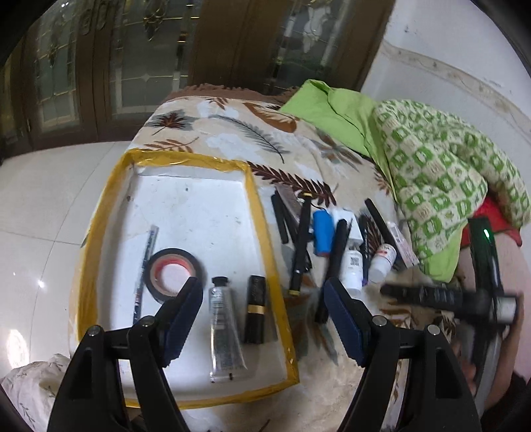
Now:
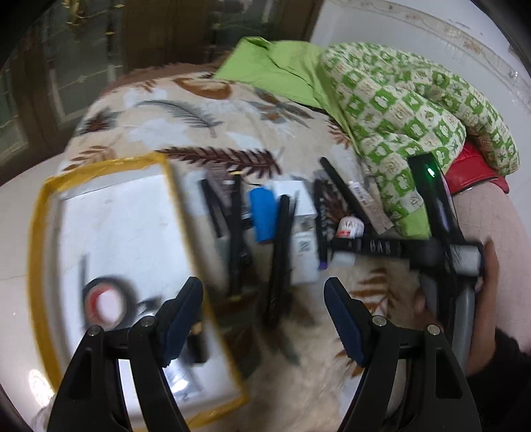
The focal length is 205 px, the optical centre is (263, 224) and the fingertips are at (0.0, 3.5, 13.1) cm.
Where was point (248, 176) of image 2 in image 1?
[312, 200]
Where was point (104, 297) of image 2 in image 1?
[171, 268]
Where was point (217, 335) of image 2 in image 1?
[279, 320]
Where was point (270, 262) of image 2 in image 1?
[324, 271]
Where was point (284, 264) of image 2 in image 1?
[337, 273]
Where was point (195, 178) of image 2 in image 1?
[267, 192]
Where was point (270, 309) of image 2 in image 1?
[321, 310]
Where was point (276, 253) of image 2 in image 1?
[331, 264]
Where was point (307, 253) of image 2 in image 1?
[356, 267]
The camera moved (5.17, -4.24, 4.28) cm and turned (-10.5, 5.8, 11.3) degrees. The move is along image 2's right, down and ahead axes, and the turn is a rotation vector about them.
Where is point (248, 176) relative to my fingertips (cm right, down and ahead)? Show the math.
Same point in image 1: (312, 200)
Lens distortion: small
Without the rotation = (312, 200) rotated by (10.5, -5.8, -11.3) degrees = (283, 154)
Shift in x = 283 - 248 = 35 px
Pixels from centre = 283 - 263 = 20 px
Depth = (focal length · move right - pixels from centre · move ahead) / shift = (205 · 5.17 - 20 · 4.28) / 35 = (1059.85 - 85.6) / 35 = 974.25 / 35 = 27.8 cm
Right of the camera ≈ -2.2 cm
Down from the camera ≈ -6.6 cm
Offset = (right, down, depth) - fingertips = (-2.2, -6.6, 27.8) - (0.0, 3.5, 13.1) = (-2.2, -10.1, 14.7) cm
Is that point where the fingertips would close? no
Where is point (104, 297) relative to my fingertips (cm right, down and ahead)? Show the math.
Same point in image 1: (171, 268)
Lens distortion: too large to triangulate
Depth by eye ≈ 15.1 cm
Right of the camera ≈ -16.2 cm
Down from the camera ≈ 7.4 cm
Offset = (right, down, depth) - fingertips = (-16.2, 7.4, 15.1) - (0.0, 3.5, 13.1) = (-16.2, 3.9, 2.0) cm
Is that point where the fingertips would close? no
